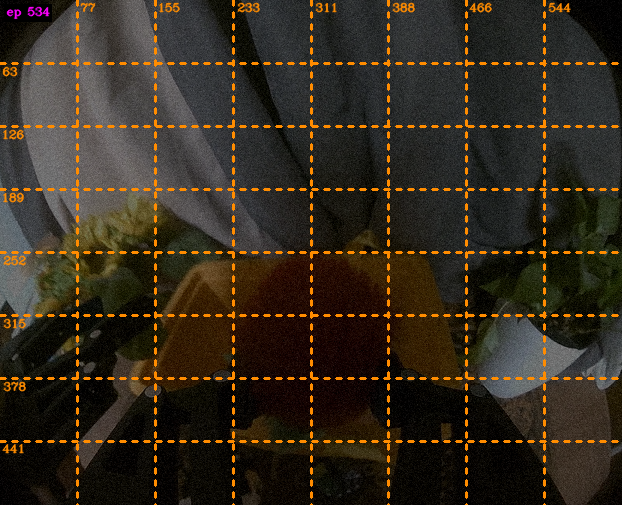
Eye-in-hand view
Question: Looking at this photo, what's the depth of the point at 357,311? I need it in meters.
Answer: Roughly 0.083 metres

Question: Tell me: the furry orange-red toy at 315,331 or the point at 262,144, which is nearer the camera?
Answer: The furry orange-red toy at 315,331

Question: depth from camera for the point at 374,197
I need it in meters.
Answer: Roughly 0.264 metres

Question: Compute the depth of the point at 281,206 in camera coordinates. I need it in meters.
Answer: Roughly 0.273 metres

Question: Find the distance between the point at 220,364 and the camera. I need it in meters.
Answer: Roughly 0.310 metres

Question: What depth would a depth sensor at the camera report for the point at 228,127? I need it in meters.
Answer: Roughly 0.200 metres

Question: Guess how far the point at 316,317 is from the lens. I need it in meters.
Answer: Roughly 0.080 metres

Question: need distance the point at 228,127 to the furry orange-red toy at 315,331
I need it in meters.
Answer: Roughly 0.221 metres

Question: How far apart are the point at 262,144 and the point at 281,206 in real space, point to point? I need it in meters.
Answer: Roughly 0.082 metres

